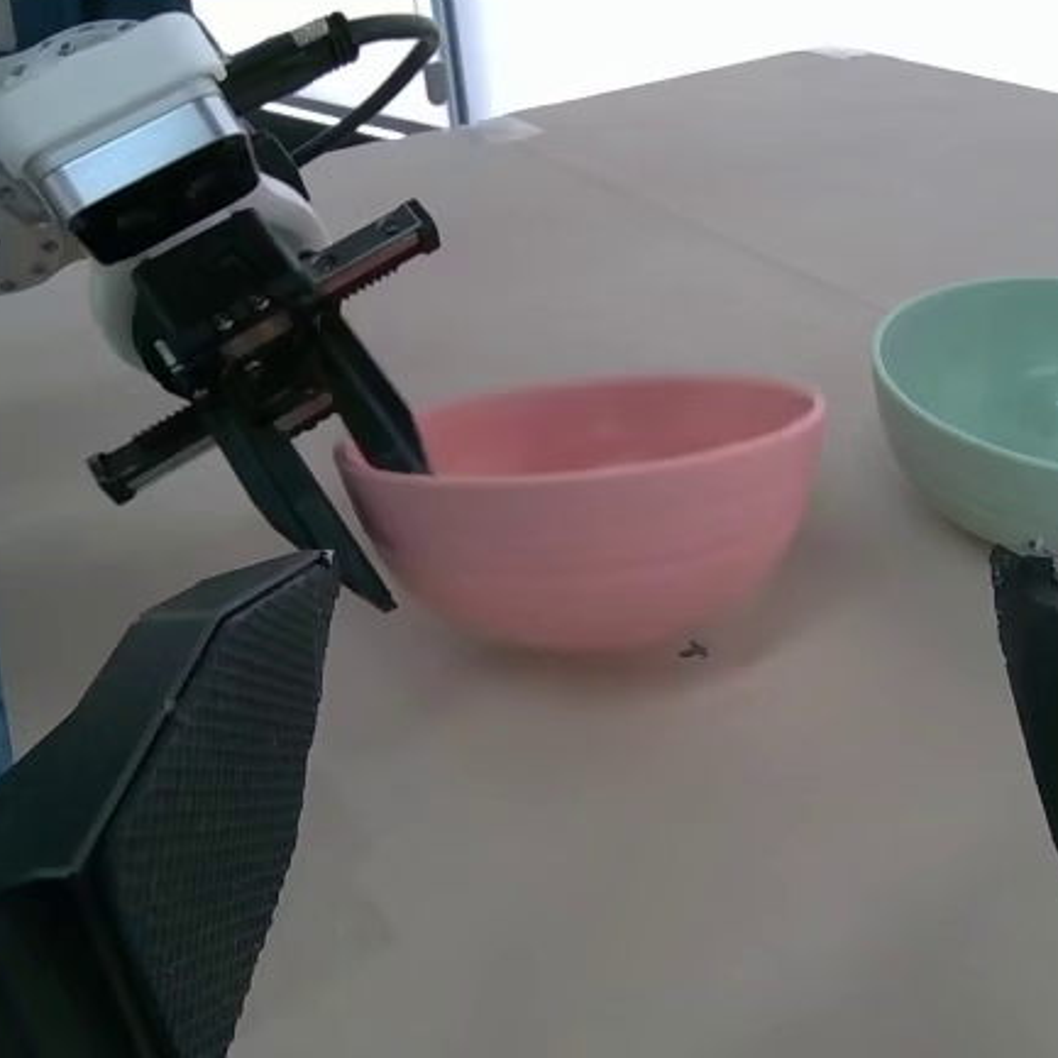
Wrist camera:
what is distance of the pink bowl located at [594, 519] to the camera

Around 22.4 cm.

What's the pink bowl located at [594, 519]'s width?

About 11.3 cm, judging by the image.

